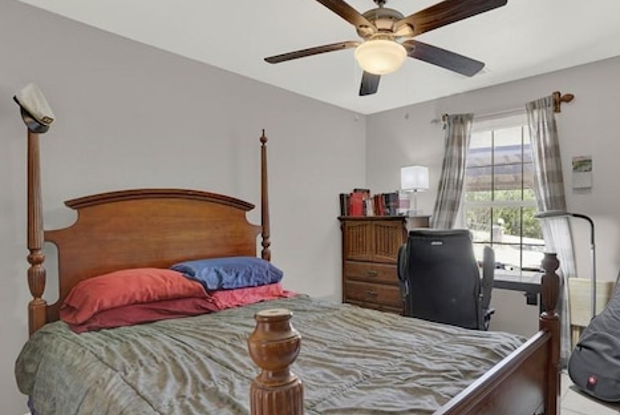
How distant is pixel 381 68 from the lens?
2.04 meters

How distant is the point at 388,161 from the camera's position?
14.9 ft

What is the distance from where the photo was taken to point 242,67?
339 centimetres

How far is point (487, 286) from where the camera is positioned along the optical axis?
260 cm

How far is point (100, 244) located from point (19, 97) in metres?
0.91

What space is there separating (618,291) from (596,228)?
70 centimetres

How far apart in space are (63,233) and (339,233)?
258cm

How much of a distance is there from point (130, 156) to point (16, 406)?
65.9 inches

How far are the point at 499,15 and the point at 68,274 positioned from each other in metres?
3.07

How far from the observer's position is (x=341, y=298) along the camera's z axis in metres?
4.29

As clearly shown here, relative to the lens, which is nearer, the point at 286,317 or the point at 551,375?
the point at 286,317

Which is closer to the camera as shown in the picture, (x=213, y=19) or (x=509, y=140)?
(x=213, y=19)

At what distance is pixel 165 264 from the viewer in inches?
113

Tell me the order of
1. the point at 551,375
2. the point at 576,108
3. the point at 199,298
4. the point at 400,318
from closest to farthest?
1. the point at 551,375
2. the point at 400,318
3. the point at 199,298
4. the point at 576,108

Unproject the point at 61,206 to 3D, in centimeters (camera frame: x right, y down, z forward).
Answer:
(-153, 1, 262)

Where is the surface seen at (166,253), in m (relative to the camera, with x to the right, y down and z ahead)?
(-1.01, 0.34, 2.89)

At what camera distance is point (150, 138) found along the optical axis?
3021mm

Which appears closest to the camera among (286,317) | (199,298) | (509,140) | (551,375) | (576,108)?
(286,317)

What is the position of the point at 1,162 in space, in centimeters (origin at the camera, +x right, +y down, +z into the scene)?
(-175, -24, 247)

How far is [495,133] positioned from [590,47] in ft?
3.67

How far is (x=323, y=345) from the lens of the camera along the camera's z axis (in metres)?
1.75

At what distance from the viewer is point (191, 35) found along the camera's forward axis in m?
2.87

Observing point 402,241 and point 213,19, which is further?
point 402,241
